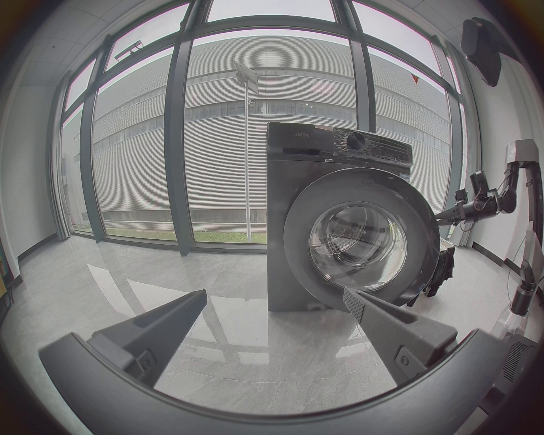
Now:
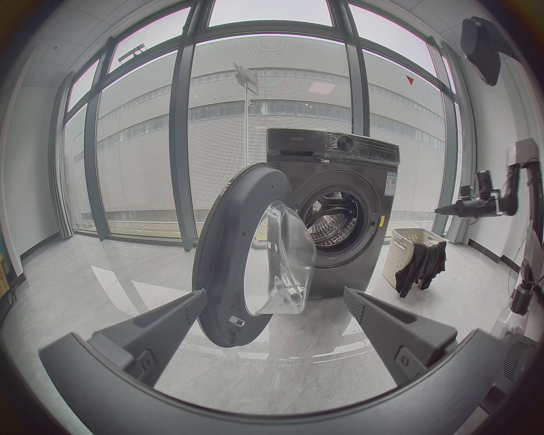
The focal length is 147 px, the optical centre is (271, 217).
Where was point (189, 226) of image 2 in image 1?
[185, 229]
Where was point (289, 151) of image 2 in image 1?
[293, 148]
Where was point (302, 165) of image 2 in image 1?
[307, 164]
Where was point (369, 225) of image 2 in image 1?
[379, 231]
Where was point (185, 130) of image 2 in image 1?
[182, 128]
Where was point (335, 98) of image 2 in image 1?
[336, 98]
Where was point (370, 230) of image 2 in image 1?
[380, 238]
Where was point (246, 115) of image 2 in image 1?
[247, 114]
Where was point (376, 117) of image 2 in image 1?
[382, 116]
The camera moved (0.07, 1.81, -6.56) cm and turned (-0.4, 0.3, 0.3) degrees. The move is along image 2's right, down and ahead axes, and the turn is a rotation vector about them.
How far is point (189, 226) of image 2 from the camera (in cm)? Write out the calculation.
Same point in image 1: (185, 229)
Lens distortion: too large to triangulate
Depth by eye ≈ 122.1 cm
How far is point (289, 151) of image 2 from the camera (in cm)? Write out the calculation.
Same point in image 1: (293, 148)
Lens distortion: small
Without the rotation = (293, 148) rotated by (0.4, -0.3, -0.3) degrees = (292, 147)
Disparity in y = 147 - 151 = -4 px, too small to triangulate
Depth by eye ≈ 49.8 cm
